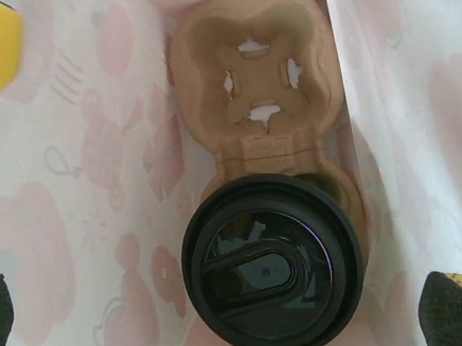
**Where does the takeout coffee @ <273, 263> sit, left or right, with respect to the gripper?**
Right

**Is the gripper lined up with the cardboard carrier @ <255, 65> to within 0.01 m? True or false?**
False

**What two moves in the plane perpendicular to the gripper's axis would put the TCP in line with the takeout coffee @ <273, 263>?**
0.029 m right, 0.065 m down

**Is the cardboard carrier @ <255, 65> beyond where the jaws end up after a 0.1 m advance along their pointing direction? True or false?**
True

